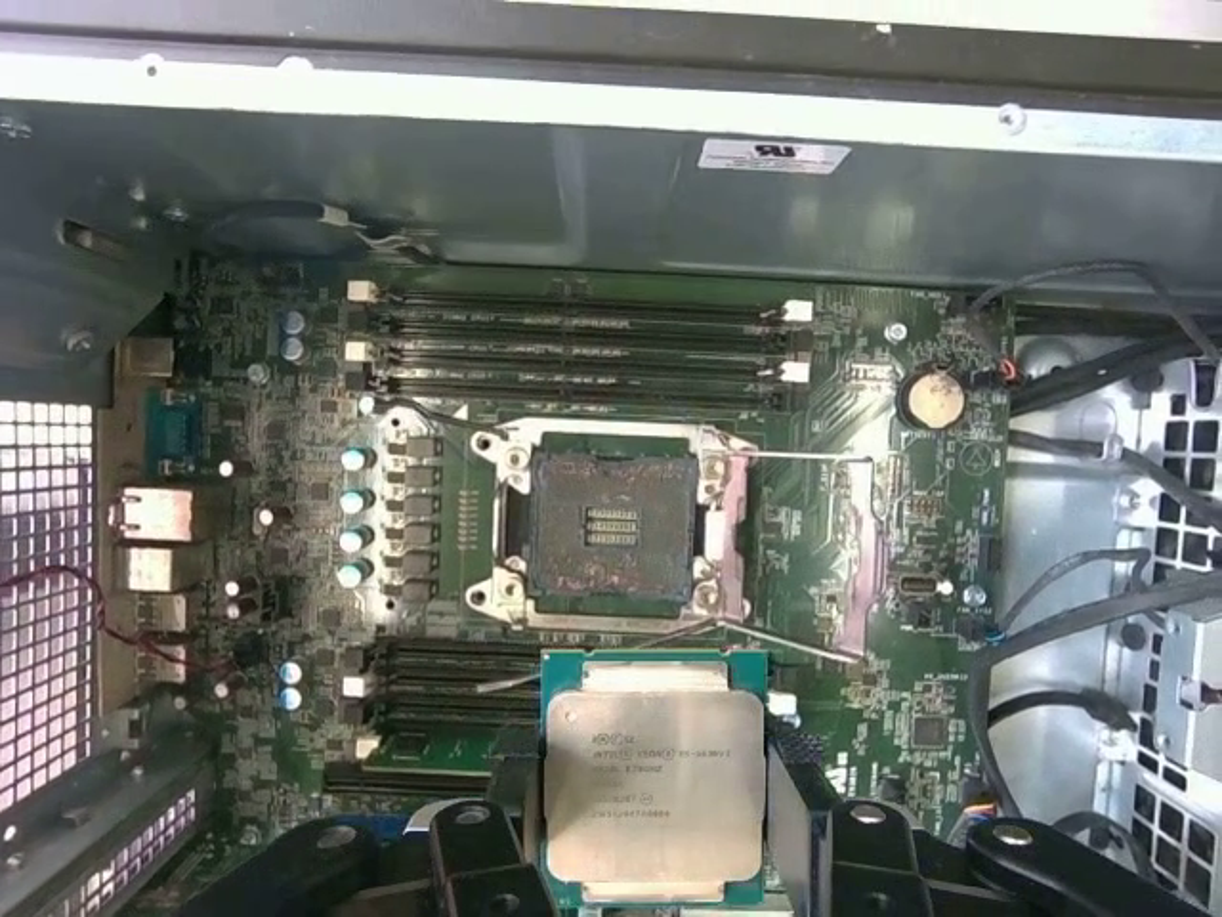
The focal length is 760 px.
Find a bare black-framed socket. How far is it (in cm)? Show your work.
Location: (608, 526)
Endpoints: (532, 523), (694, 530)
Span in the image = sqrt((694 - 532)^2 + (530 - 523)^2) = 162 px
Real span ≈ 5.8 cm
Depth = focal length * real span / span in the image = 760 * 5.8 / 162 = 27.2 cm
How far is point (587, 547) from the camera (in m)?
0.27
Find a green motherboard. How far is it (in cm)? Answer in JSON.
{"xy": [251, 402], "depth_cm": 27.3}
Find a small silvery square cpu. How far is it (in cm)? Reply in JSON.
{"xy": [653, 780], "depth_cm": 14.3}
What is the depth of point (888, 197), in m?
0.18
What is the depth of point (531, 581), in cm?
27.3
